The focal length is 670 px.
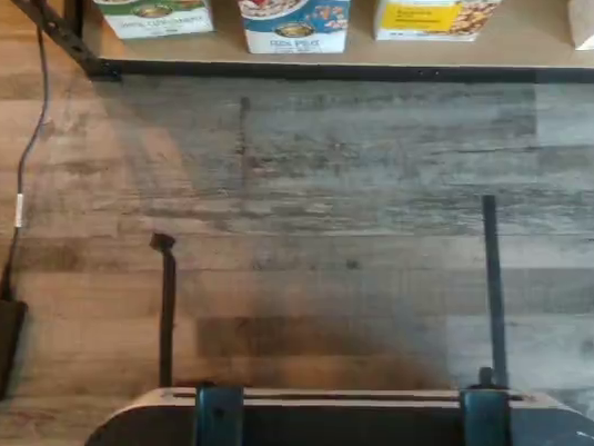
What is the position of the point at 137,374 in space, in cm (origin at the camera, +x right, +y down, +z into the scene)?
(-22.5, 21.2, 94.7)

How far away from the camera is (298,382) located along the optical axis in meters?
0.937

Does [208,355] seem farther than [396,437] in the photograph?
Yes

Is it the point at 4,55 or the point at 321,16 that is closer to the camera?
the point at 321,16

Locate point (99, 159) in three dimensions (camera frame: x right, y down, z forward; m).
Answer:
(-0.284, -0.091, 0.973)

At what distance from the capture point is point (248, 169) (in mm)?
964

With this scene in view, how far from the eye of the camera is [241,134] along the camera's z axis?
3.179 feet

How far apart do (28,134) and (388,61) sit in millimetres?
524

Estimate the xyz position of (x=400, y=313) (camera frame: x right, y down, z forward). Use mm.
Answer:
(146, 127, 940)

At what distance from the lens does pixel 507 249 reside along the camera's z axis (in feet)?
3.096

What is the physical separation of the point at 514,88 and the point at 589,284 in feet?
0.974

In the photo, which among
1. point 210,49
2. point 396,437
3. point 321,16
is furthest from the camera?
point 210,49

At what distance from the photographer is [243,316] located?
3.109 ft

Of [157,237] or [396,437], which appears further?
[157,237]

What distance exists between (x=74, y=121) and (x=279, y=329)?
0.420 m

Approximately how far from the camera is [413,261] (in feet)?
3.105

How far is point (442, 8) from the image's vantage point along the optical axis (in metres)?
0.785

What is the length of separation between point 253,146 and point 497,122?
35.3 centimetres

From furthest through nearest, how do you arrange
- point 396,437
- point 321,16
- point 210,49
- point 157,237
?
1. point 157,237
2. point 210,49
3. point 321,16
4. point 396,437

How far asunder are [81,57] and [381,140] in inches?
16.57

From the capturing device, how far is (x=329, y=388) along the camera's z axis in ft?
3.065

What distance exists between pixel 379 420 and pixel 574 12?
607 millimetres

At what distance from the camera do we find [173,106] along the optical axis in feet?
3.203
